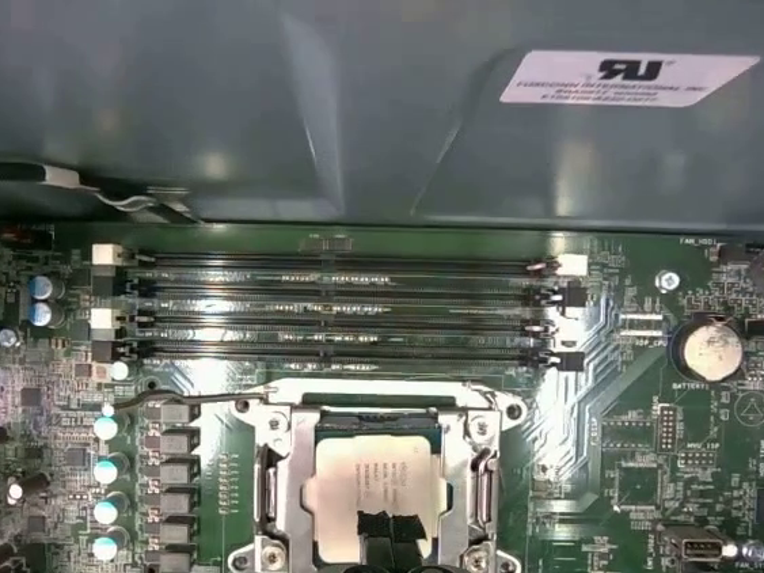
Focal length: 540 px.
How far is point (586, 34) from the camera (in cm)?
6.5
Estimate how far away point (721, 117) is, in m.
0.088
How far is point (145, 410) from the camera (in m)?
0.189
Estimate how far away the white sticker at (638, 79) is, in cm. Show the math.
Actual size ≈ 3.1 cm
Endpoints: (514, 76), (728, 82)
Apparent size = sqrt((728 - 514)^2 + (82 - 76)^2) = 214 px
Distance from the camera = focal length * actual size / apparent size = 540 * 3.1 / 214 = 7.8 cm
